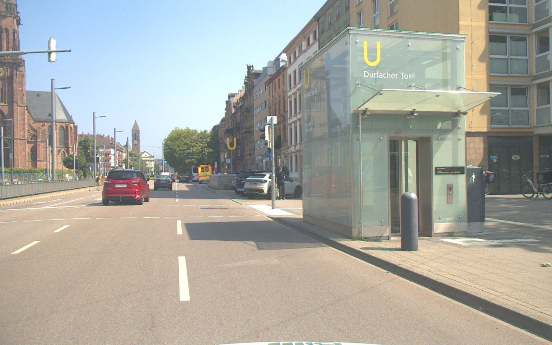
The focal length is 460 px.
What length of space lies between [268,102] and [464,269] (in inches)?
2679

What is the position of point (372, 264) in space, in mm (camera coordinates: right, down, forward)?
(1527, 1489, 7683)

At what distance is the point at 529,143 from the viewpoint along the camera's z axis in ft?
84.6

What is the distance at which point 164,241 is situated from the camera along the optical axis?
1020 cm

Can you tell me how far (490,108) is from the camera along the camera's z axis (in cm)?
2519

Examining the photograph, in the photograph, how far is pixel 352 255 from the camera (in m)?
8.36

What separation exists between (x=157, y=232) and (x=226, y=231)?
5.61 feet

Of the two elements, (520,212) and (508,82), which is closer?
(520,212)

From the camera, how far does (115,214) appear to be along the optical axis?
1638cm

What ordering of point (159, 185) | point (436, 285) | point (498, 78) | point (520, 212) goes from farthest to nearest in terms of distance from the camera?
point (159, 185) > point (498, 78) > point (520, 212) > point (436, 285)

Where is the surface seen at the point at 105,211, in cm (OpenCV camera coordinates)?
(-668, 152, 1770)

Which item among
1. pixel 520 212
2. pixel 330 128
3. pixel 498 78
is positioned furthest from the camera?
pixel 498 78

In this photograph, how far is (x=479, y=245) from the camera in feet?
29.2

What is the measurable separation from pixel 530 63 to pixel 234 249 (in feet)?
76.9

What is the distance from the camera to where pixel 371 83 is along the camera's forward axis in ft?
32.2

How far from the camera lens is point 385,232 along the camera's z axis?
9.79 m

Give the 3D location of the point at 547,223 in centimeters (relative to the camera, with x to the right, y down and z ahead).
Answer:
(697, 134, 1212)

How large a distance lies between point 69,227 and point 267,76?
65184mm

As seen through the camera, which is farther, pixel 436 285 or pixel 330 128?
pixel 330 128

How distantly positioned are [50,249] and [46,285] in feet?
10.0

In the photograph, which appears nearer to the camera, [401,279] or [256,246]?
[401,279]

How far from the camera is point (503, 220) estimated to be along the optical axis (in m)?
13.2

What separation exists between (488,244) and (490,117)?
18113mm
